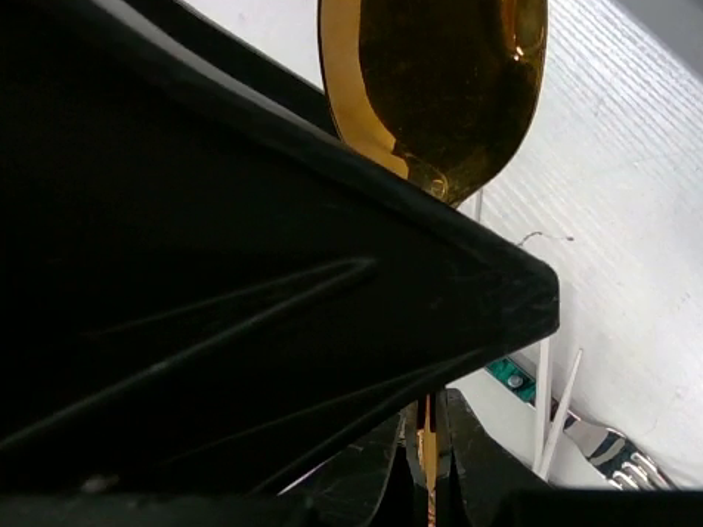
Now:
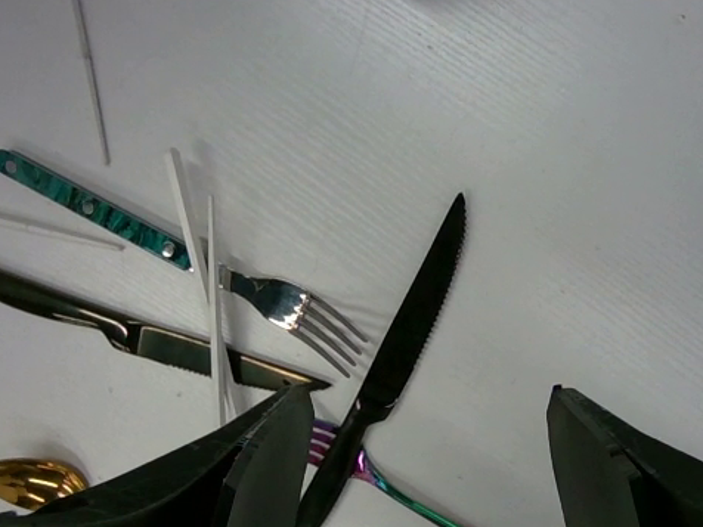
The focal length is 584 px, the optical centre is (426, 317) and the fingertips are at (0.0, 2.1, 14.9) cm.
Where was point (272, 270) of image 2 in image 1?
[606, 419]
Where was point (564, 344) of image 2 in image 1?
out of view
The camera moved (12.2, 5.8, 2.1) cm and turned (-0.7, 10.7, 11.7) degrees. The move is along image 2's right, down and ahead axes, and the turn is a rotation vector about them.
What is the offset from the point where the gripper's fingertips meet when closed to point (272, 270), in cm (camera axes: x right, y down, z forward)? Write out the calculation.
Match in image 1: (606, 419)
Lens distortion: small
Without the rotation = (606, 419) rotated by (0.7, -10.7, -11.7) degrees = (508, 382)
Shift in x = 508 − 272 = 236 px
Pixels from centre = 508 − 426 = 82 px
Depth = (focal length × move right − pixels from centre × move ahead) ÷ shift = (584 × 12.2 − 82 × 2.1) ÷ 236 = (7124.8 − 172.2) ÷ 236 = 6952.6 ÷ 236 = 29.5 cm
Right of the camera = (x − centre x) × depth ÷ focal length = (272 − 426) × 29.5 ÷ 584 = -7.8 cm
Down from the camera = (y − centre y) × depth ÷ focal length = (270 − 317) × 29.5 ÷ 584 = -2.4 cm
From the fingertips = (right, down, depth) − fingertips = (-7.8, -2.4, 29.5) − (0.0, 2.1, 14.9) = (-7.8, -4.5, 14.6) cm
Between the fingers? no
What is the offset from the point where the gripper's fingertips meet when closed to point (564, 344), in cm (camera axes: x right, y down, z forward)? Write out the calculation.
Match in image 1: out of view, so can't triangulate
Estimated depth ≈ 28.2 cm
Right of the camera = (x − centre x) × depth ÷ focal length = (564 − 426) × 28.2 ÷ 584 = 6.7 cm
Down from the camera = (y − centre y) × depth ÷ focal length = (344 − 317) × 28.2 ÷ 584 = 1.3 cm
From the fingertips = (right, down, depth) − fingertips = (6.7, 1.3, 28.2) − (0.0, 2.1, 14.9) = (6.7, -0.8, 13.3) cm
Between the fingers? no
